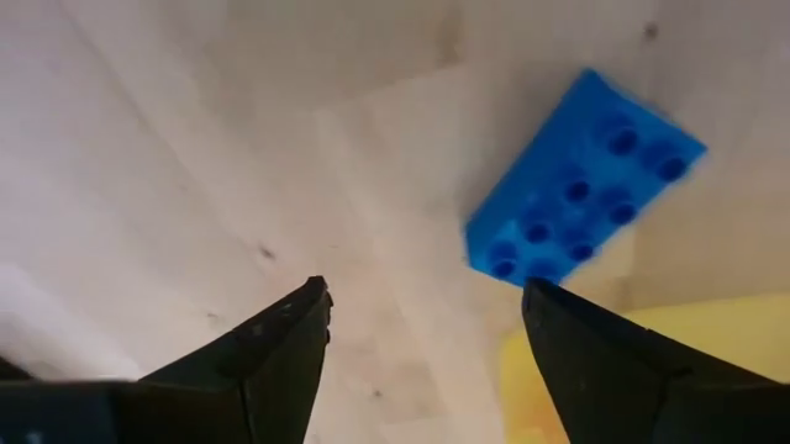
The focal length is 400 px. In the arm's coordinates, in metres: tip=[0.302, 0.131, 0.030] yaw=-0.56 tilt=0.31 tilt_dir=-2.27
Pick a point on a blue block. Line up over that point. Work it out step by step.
Blue block: at (580, 185)
Going straight down, the gripper lands at: (432, 218)
Gap right in the image ≈ 0.037 m
Gap up in the image ≈ 0.027 m
Image right, in the arm's axes = (cos(yaw), sin(yaw)) = (cos(-0.56), sin(-0.56)) = (0.847, -0.531)
Image up, in the arm's axes = (-sin(yaw), cos(yaw)) = (0.531, 0.847)
Move = gap right × image right + gap up × image up = 0.037 × (0.847, -0.531) + 0.027 × (0.531, 0.847) = (0.046, 0.003) m
Goal = tip + move = (0.302, 0.131) + (0.046, 0.003) = (0.348, 0.134) m
Length of the move = √(0.046² + 0.003²) = 0.046 m
Already lined up (within 0.02 m)? 0.046 ≥ 0.02, so no
